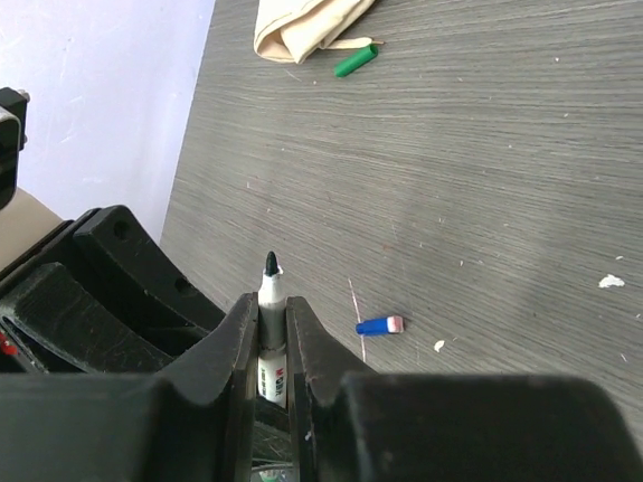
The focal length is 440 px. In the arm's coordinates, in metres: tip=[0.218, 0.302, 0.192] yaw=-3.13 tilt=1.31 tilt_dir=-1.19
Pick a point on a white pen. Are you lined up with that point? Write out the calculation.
White pen: at (271, 296)
Going straight down, the gripper lands at: (521, 327)
Gap right in the picture ≈ 0.019 m (as if seen from straight overhead; perspective puts the point's pixel left of the landing spot)
Gap up in the picture ≈ -0.001 m
Picture right, in the arm's axes = (cos(yaw), sin(yaw)) = (cos(-3.13), sin(-3.13)) = (-1.000, -0.012)
Picture up, in the arm's axes = (-sin(yaw), cos(yaw)) = (0.012, -1.000)
Move = gap right × picture right + gap up × picture up = 0.019 × (-1.000, -0.012) + (-0.001) × (0.012, -1.000) = (-0.019, 0.001) m
New position = tip + move = (0.218, 0.302) + (-0.019, 0.001) = (0.199, 0.303) m
Length of the move = √((-0.019)² + 0.001²) = 0.019 m
Lined up (within 0.02 m)? 0.019 < 0.02, so yes
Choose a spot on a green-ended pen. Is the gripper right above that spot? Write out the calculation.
Green-ended pen: at (346, 67)
Going straight down, the gripper lands at: (521, 327)
Gap right in the picture ≈ -0.108 m
Gap up in the picture ≈ 0.230 m
Picture right, in the arm's axes = (cos(yaw), sin(yaw)) = (cos(-3.13), sin(-3.13)) = (-1.000, -0.012)
Picture up, in the arm's axes = (-sin(yaw), cos(yaw)) = (0.012, -1.000)
Move = gap right × picture right + gap up × picture up = -0.108 × (-1.000, -0.012) + 0.230 × (0.012, -1.000) = (0.111, -0.229) m
New position = tip + move = (0.218, 0.302) + (0.111, -0.229) = (0.329, 0.073) m
Length of the move = √(0.111² + (-0.229)²) = 0.254 m
Lined up (within 0.02 m)? 0.254 ≥ 0.02, so no
